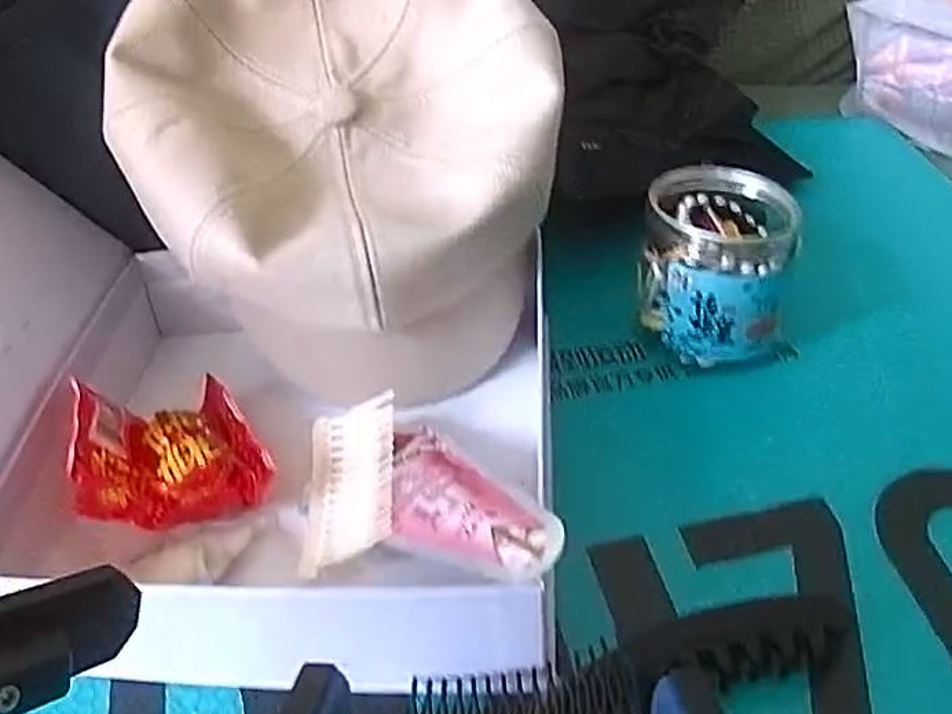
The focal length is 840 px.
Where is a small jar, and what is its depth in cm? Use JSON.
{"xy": [717, 271], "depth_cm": 38.1}
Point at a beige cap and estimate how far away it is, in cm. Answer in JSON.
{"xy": [340, 147], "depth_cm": 36.9}
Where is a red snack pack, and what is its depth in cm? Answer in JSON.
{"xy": [169, 461], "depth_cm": 34.0}
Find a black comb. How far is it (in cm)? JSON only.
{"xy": [617, 695], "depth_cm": 27.2}
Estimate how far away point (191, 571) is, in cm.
32.2
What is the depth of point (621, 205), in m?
0.475
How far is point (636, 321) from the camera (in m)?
0.453
